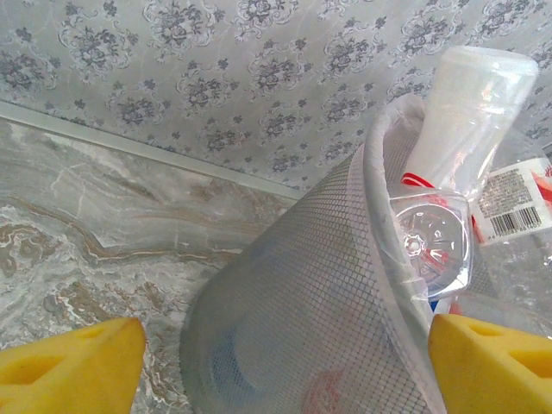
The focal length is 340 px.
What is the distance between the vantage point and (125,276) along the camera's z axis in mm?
343

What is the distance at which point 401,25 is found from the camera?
36.3cm

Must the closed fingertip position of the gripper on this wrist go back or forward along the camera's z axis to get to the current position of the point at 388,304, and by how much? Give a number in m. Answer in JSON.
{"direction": "forward", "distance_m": 0.056}

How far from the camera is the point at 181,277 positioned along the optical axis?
0.380 m

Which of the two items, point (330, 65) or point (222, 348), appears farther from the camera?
point (330, 65)

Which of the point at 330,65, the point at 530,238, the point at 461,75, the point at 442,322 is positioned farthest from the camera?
the point at 330,65

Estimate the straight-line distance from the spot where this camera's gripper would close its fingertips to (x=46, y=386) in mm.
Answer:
55

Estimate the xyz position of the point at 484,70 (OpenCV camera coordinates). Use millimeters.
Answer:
(116, -78, 190)

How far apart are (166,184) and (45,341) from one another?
0.368m

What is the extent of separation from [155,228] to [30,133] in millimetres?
162

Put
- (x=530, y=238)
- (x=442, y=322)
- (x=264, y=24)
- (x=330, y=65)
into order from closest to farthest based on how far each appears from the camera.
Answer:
(x=442, y=322), (x=530, y=238), (x=264, y=24), (x=330, y=65)

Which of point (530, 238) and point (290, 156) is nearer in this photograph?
point (530, 238)

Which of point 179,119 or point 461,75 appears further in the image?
point 179,119

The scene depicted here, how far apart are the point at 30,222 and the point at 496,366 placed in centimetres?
37.2

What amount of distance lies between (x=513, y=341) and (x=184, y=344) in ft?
1.048

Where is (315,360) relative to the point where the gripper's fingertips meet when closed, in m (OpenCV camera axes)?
(0.018, 0.050, 0.094)

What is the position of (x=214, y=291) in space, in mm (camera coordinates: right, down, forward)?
(-63, 80, 321)

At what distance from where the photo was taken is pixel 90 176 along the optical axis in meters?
0.371

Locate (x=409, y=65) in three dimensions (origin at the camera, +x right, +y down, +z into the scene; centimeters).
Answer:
(15.8, -17.4, 41.3)

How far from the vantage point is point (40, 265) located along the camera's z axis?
30.2cm

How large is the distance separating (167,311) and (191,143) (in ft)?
0.758

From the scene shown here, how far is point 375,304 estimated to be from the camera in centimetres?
15.5

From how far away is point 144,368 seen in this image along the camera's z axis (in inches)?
12.38

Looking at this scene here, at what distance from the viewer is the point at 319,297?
0.607 ft

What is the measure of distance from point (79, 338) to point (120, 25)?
0.333 m

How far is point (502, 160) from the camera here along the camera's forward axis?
0.250 m

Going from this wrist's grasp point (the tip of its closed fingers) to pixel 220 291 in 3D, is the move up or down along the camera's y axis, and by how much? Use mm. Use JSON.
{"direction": "down", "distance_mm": 41}
